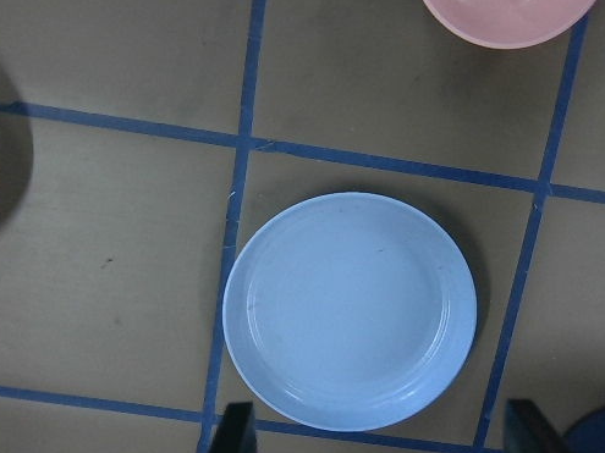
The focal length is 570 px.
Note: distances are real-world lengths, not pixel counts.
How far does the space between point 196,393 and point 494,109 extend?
13.24 inches

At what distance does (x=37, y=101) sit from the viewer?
0.438 m

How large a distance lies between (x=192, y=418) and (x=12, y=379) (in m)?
0.153

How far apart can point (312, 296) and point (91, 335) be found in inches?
7.31

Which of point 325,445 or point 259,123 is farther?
point 325,445

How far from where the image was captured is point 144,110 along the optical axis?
0.436 metres

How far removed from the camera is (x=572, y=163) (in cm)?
43.0

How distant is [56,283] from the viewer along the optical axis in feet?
1.543

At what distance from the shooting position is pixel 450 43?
415mm

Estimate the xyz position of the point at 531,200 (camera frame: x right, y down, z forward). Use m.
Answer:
(0.180, -0.020, 0.439)

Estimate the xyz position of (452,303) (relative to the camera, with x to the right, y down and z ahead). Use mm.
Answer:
(120, 62, 450)

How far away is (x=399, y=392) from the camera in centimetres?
47.2

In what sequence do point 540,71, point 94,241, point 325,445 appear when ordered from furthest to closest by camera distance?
point 325,445, point 94,241, point 540,71

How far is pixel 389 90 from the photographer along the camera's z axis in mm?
425

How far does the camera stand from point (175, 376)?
486mm

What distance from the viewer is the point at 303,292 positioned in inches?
18.08

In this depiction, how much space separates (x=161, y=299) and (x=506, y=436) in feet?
1.193

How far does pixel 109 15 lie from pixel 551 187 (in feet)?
1.175

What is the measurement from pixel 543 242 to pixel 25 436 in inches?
18.36

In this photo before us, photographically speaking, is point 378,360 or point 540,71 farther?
point 378,360

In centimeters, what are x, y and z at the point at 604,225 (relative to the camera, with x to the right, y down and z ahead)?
(24.1, -0.1, 44.0)

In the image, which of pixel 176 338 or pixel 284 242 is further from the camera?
pixel 176 338

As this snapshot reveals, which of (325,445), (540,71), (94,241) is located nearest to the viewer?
(540,71)
